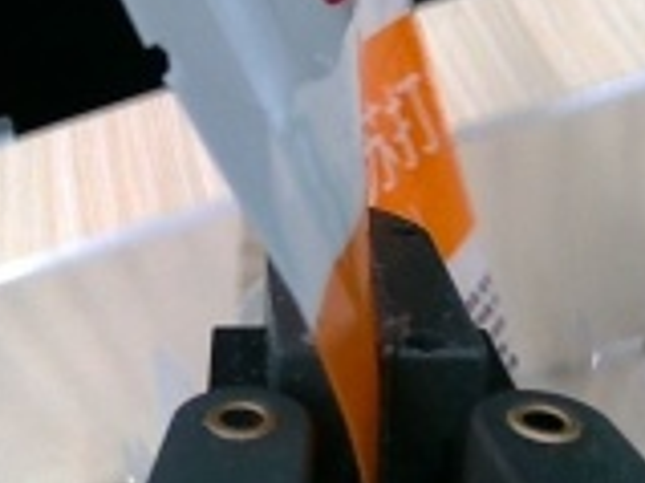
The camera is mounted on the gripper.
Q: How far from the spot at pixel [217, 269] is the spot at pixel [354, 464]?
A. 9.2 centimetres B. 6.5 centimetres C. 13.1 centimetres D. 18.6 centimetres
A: C
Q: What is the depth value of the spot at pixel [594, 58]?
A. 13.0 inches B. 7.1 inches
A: A
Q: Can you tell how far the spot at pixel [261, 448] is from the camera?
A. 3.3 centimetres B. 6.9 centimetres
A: B
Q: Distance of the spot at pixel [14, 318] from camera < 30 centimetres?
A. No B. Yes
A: B
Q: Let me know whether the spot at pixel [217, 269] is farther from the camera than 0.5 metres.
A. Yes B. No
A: B
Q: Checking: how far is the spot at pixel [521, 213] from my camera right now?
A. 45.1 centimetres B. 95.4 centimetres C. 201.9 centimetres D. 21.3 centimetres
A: D
